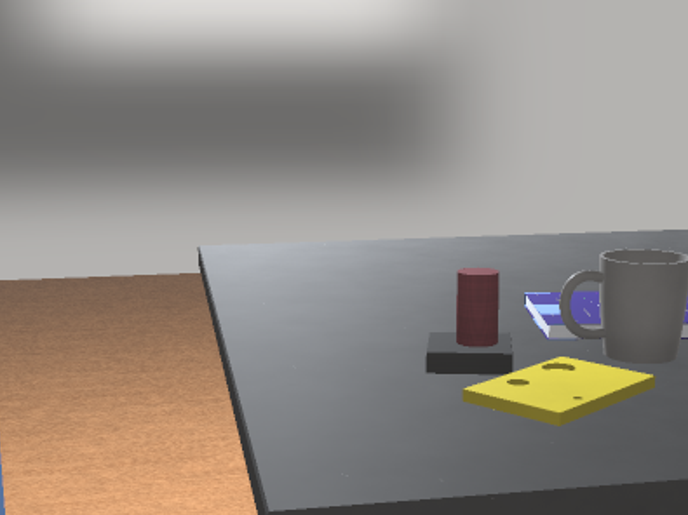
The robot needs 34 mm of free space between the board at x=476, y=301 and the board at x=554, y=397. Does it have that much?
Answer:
no
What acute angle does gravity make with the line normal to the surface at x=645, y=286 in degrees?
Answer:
88
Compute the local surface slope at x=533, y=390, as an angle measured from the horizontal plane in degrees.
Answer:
2
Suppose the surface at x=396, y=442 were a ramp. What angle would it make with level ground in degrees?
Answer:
0
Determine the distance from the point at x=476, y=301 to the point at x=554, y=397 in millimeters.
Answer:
141
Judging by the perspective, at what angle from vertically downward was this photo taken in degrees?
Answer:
80
